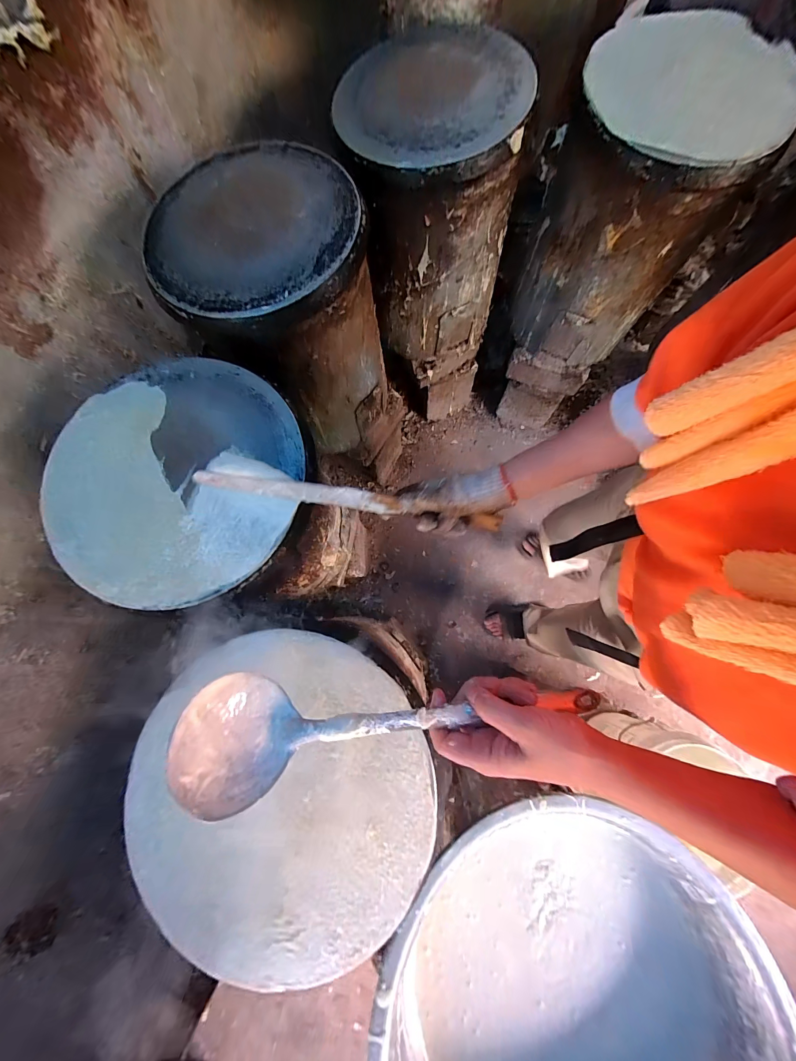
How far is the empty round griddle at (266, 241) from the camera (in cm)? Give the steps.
Endpoints: (145, 229), (361, 229)
Real span ≈ 35.9 cm
Span in the image = 361 - 145 = 216 px
Focal length ≈ 340 px
Depth = focal length · real span / span in the image = 340 · 35.9 / 216 = 56.5 cm
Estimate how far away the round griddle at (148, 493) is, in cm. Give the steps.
Endpoints: (41, 476), (304, 476)
Real span ≈ 37.1 cm
Span in the image = 304 - 41 = 263 px
Depth = focal length · real span / span in the image = 340 · 37.1 / 263 = 48.0 cm
